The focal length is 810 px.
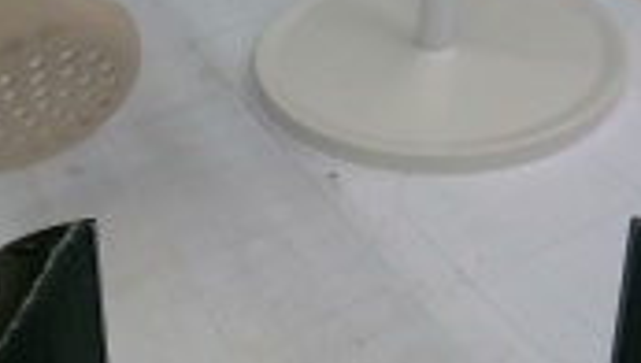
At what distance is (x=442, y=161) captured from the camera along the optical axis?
1.292 feet

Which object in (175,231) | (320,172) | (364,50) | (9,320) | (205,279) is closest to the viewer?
(9,320)

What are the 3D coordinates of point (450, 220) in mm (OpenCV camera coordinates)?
(59, 18, 372)

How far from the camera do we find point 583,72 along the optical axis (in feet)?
1.443

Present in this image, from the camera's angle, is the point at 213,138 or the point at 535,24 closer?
the point at 213,138

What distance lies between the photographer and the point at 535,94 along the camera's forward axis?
1.399ft

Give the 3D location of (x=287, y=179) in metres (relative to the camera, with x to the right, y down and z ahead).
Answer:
(-0.017, 0.000, 0.404)

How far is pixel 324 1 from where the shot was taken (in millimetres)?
527

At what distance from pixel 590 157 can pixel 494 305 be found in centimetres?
11.3

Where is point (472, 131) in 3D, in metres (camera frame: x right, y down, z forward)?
(0.075, -0.024, 0.406)

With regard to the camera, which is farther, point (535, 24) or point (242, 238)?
point (535, 24)

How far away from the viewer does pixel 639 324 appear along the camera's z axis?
9.8 cm

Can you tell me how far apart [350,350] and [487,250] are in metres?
0.081

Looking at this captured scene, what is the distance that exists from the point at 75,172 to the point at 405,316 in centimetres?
19.9

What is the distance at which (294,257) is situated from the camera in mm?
359

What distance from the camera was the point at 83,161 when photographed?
0.430 meters

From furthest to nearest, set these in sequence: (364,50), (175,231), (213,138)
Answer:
(364,50) > (213,138) > (175,231)

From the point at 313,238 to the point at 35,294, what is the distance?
0.289 m

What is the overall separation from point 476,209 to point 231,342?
5.16 inches

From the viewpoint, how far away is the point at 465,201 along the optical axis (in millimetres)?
381

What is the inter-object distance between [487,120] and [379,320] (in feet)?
0.445

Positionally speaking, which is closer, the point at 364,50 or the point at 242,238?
the point at 242,238

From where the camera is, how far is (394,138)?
0.405m
